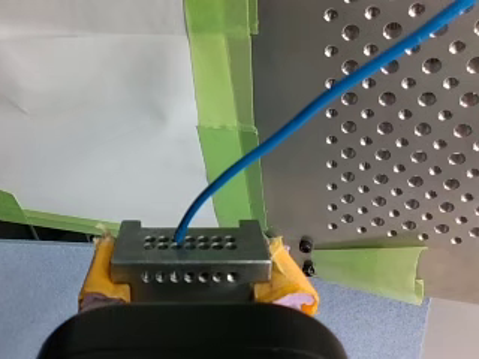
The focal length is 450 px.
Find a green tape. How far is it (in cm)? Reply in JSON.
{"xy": [376, 271], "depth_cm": 34.4}
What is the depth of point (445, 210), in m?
0.295
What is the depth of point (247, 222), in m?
0.135
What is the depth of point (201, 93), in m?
0.301
